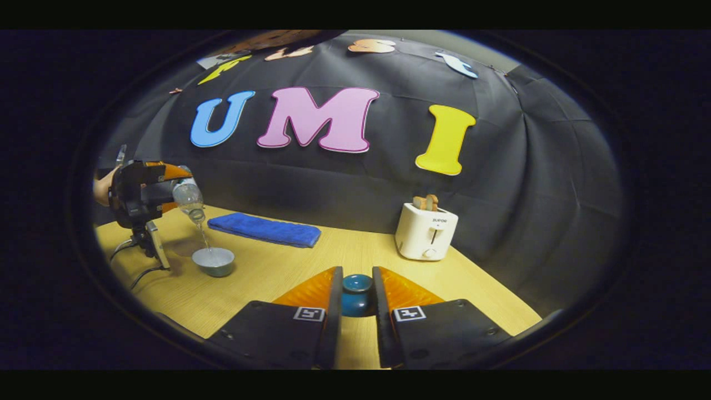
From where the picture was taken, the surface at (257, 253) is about 14.4in away.
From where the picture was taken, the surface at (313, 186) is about 23.5in away.
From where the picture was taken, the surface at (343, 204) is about 24.4in away.
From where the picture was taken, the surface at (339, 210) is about 24.7in away.
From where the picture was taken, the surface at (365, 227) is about 25.5in away.
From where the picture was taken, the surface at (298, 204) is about 24.4in away.
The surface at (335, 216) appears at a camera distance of 25.0in.
